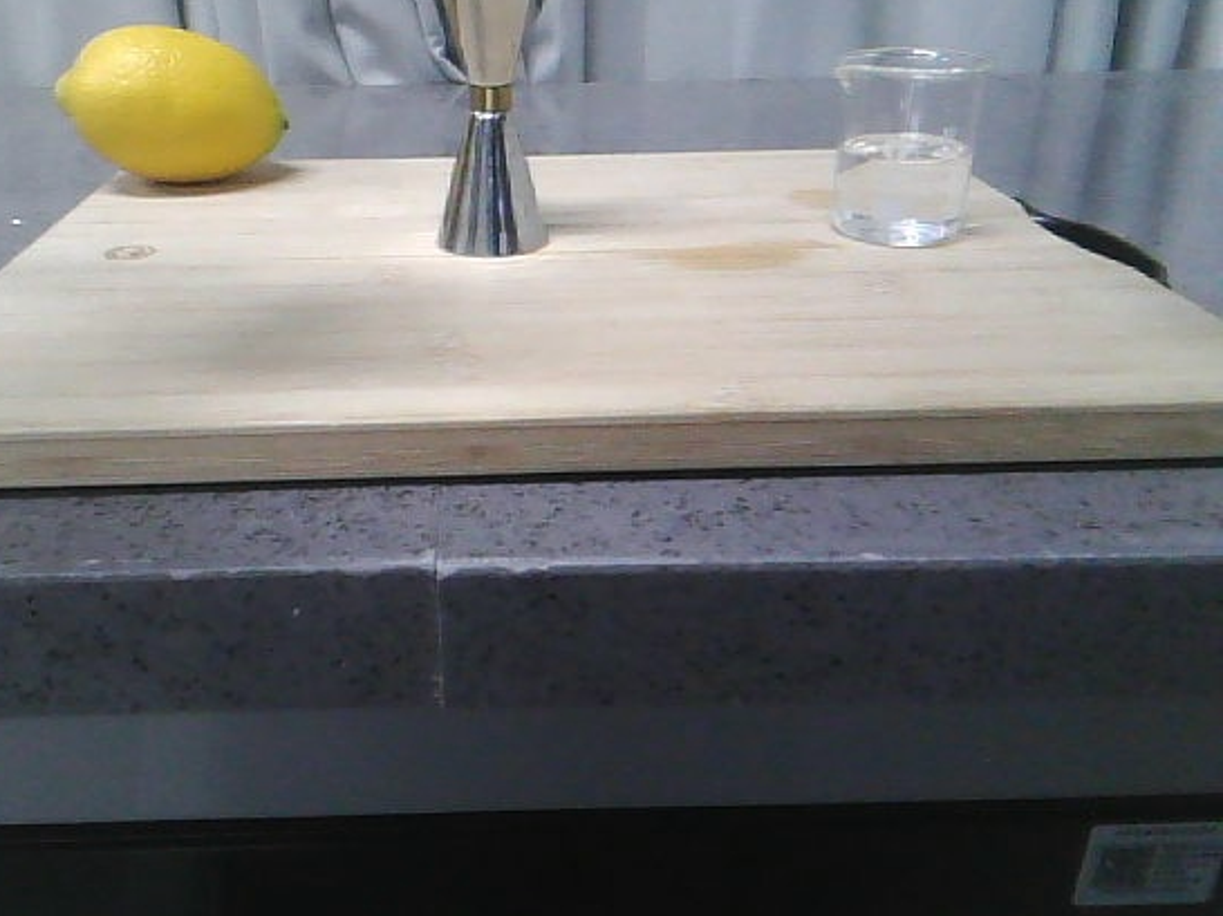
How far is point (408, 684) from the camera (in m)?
0.255
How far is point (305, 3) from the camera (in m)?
0.788
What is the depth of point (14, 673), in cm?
25.1
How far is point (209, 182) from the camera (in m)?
0.462
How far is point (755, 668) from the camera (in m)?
0.253
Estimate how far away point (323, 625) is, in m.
0.249
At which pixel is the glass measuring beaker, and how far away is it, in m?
(897, 184), 0.373 m
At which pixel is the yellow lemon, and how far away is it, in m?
(166, 104), 0.437 m
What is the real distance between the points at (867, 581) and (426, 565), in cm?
9.8
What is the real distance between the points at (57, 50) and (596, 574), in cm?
74.1
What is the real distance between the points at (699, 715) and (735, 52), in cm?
65.7
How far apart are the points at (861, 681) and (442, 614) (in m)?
0.098
